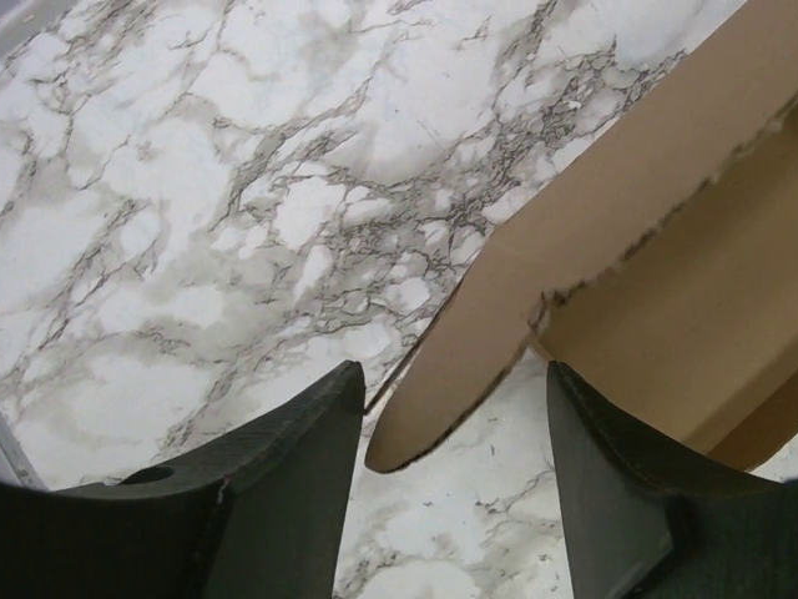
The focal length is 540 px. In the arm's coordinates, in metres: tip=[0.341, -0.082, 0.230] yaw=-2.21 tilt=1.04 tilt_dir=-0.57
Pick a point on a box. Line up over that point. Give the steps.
Box: pixel (788, 231)
Spot straight below the gripper: (499, 385)
Error right in the image ~ 0.191 m
Error up in the image ~ 0.100 m
Image right, in the arm's axes = (cos(yaw), sin(yaw)) = (cos(-2.21), sin(-2.21)) = (-0.597, -0.803)
Image up, in the arm's axes = (-sin(yaw), cos(yaw)) = (0.803, -0.597)
Move = error right * image right + error up * image up = 0.191 * (-0.597, -0.803) + 0.100 * (0.803, -0.597) = (-0.034, -0.213) m
New position = tip + move = (0.341, -0.082) + (-0.034, -0.213) = (0.307, -0.295) m
Length of the move = sqrt((-0.034)**2 + (-0.213)**2) = 0.216 m
Lined up to begin with (within 0.02 m)? 0.216 >= 0.02, so no
